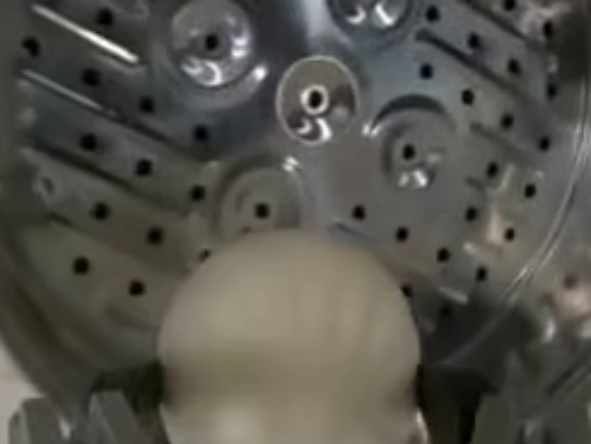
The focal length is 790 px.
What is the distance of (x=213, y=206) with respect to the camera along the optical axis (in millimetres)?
331

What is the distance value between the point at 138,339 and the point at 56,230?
0.190ft

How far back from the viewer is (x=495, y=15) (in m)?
0.363

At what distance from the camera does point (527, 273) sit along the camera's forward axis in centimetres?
38.7

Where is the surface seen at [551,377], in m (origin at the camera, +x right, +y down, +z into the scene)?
(0.107, 0.065, 0.340)

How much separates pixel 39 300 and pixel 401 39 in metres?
0.187

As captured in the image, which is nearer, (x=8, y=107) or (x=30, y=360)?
(x=30, y=360)

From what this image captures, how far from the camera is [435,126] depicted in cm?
36.2

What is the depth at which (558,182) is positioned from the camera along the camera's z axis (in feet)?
1.279

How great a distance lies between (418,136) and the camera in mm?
360

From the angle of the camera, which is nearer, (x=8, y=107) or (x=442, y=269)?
(x=8, y=107)

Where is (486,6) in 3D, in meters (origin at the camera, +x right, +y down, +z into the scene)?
(0.086, -0.098, 0.360)

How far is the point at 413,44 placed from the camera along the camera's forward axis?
1.145ft

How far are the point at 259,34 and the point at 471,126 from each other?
11.2 cm

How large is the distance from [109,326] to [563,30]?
24.8cm

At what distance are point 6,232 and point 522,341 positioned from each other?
0.231 m

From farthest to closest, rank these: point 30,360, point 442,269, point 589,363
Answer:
point 442,269
point 589,363
point 30,360

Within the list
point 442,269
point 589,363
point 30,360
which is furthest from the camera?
point 442,269

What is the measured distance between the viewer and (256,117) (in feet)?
1.081

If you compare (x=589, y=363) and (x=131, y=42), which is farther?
(x=589, y=363)

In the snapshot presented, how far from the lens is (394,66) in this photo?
1.141 ft

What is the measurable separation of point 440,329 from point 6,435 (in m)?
0.266

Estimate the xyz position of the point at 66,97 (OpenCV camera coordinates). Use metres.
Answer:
(-0.089, -0.048, 0.300)
